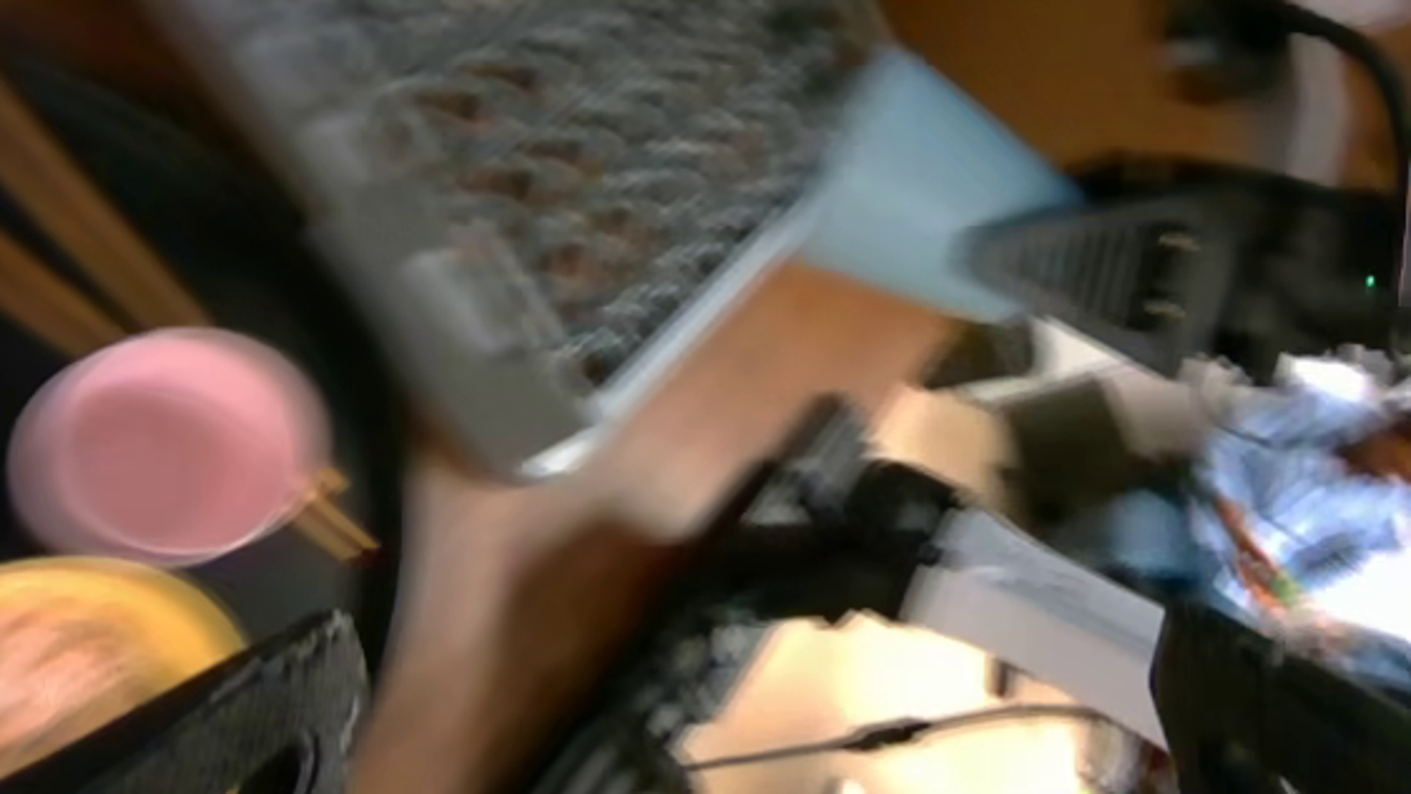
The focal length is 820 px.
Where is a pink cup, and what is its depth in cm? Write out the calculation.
Location: (169, 440)
Opposite edges: (168, 330), (168, 566)
Apparent size = 566 - 330 = 236 px
Physical size ≈ 8.5 cm
Depth = focal length × physical size / apparent size = 820 × 8.5 / 236 = 29.5 cm
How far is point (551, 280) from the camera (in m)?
0.499
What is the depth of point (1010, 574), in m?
0.435
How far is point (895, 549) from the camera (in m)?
0.446
